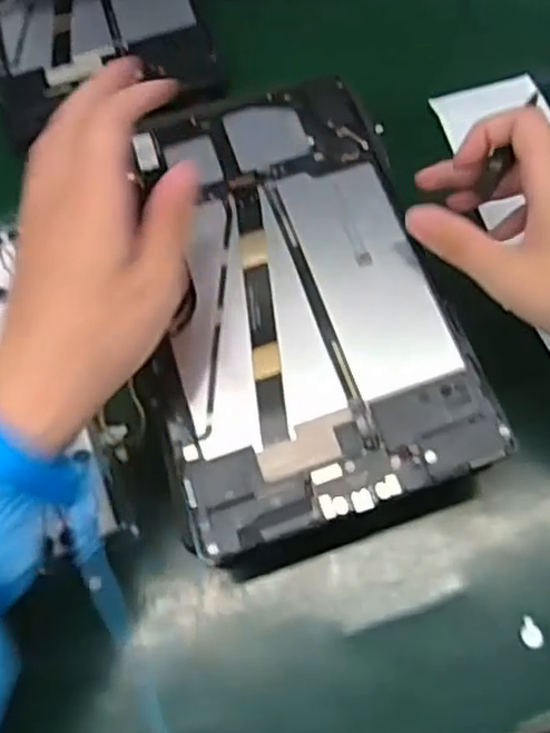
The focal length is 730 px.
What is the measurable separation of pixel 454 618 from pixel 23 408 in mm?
221

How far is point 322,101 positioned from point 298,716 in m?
0.315

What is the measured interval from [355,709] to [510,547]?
0.106m

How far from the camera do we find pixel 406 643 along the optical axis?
0.355 metres

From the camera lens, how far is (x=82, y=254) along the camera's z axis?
0.294 metres

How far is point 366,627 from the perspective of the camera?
35.8 centimetres

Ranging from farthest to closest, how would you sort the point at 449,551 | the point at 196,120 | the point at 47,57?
1. the point at 47,57
2. the point at 196,120
3. the point at 449,551

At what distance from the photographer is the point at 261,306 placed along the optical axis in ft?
1.213

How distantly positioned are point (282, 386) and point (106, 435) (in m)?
0.109

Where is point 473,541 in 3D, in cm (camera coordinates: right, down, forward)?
(10.0, 8.7, 37.3)

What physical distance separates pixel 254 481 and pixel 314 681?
98 mm

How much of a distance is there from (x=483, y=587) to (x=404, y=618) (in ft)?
0.136

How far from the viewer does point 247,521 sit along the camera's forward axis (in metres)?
0.331

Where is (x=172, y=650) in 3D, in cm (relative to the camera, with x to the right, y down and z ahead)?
(-4.8, 13.4, 36.2)

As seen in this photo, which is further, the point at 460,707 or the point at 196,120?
the point at 196,120

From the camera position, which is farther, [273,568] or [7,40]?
[7,40]

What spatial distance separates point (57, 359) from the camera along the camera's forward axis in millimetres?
288

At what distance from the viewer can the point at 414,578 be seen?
36.6cm

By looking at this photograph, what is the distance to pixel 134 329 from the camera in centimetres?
29.8

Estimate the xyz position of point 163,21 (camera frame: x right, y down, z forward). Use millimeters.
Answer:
(-77, -238, 493)

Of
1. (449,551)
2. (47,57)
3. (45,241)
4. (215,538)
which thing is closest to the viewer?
(45,241)

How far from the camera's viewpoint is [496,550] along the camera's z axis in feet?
1.209

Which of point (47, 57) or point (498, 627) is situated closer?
point (498, 627)
